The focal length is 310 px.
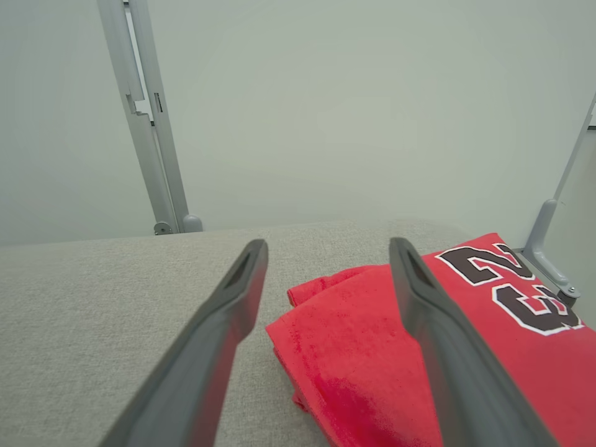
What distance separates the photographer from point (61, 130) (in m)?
0.594

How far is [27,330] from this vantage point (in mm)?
256

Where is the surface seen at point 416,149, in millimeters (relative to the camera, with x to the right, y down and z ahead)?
(271, -169, 688)

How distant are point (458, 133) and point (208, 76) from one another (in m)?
0.546

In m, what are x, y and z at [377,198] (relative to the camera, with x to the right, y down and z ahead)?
(0.191, -0.062, 0.739)

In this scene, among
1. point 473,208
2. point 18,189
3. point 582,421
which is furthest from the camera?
point 473,208

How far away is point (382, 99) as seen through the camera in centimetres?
63.0

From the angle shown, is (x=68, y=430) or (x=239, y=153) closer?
(x=68, y=430)

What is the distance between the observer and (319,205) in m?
0.733

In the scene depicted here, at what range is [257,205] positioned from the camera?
0.720m

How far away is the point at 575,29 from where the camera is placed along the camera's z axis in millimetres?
588

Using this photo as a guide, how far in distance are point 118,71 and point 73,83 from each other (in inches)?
3.25

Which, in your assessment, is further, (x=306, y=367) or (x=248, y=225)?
(x=248, y=225)

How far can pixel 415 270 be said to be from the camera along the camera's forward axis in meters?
0.091

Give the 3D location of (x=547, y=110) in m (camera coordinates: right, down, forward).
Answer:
(0.580, -0.262, 0.667)

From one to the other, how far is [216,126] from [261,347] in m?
0.508

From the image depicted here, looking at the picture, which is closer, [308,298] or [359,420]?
[359,420]

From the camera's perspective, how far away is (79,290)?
302mm

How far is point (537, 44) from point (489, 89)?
0.128 meters

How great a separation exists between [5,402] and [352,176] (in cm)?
63.8

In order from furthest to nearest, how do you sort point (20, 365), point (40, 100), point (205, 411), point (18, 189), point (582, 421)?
point (18, 189), point (40, 100), point (20, 365), point (582, 421), point (205, 411)

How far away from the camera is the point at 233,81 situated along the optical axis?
0.593m

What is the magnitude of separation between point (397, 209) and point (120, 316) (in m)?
0.641
